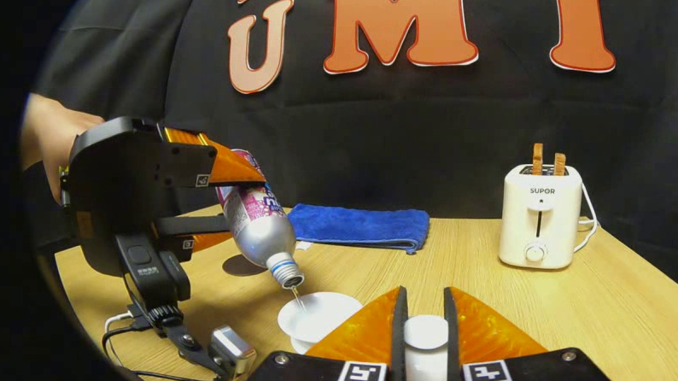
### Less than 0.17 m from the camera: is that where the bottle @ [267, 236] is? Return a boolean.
false

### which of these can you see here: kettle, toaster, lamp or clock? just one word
toaster

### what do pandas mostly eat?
pandas mostly eat bamboo.

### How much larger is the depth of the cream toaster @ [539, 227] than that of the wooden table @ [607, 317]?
0.137 m

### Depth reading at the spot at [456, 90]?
0.484 m

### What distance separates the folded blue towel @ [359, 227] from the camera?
0.584 m

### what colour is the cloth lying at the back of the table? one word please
blue

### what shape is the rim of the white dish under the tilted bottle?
the rim of the dish is round.

